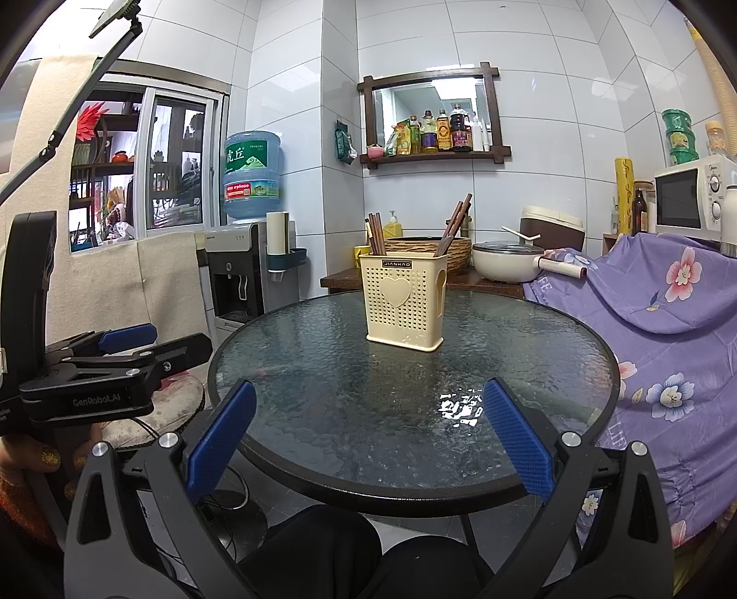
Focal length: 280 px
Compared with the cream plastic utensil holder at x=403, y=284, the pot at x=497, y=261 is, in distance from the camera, farther.
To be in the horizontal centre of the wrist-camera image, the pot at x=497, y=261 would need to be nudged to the left.
